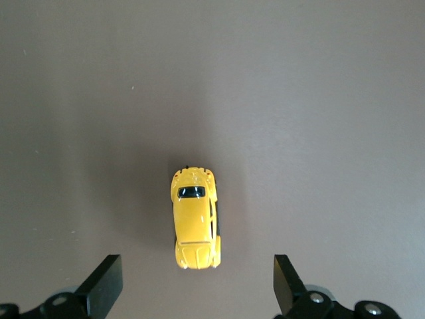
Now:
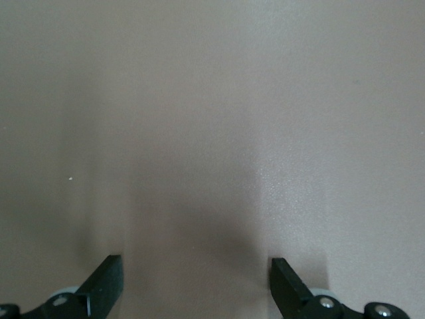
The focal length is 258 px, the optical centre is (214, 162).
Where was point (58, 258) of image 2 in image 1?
[136, 131]
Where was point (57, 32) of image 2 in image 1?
out of view
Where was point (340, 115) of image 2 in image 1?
[288, 27]
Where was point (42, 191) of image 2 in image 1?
[118, 96]
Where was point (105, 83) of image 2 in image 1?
[140, 22]
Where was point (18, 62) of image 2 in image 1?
[78, 13]
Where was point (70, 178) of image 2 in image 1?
[132, 86]
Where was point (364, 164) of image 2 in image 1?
[301, 57]
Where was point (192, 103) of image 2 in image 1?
[197, 29]
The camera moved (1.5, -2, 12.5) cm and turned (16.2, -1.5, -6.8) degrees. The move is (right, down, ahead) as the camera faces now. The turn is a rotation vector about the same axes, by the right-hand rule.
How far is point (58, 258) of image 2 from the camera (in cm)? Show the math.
Same point in image 1: (136, 131)
Lens distortion: small
Corrected for the turn = (136, 131) rotated by (-16.2, 1.5, 6.8) degrees = (143, 196)
Shift in x = 143 - 58 = 85 px
Pixels from centre = 143 - 214 = -71 px
Depth = (focal length * move right - pixels from centre * move ahead) / shift = (258 * 1.5 - (-71) * 12.5) / 85 = (387 - (-887.5)) / 85 = 1274.5 / 85 = 15.0 cm
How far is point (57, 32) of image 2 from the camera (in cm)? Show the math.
Same point in image 1: out of view, so can't triangulate
Depth ≈ 17.4 cm
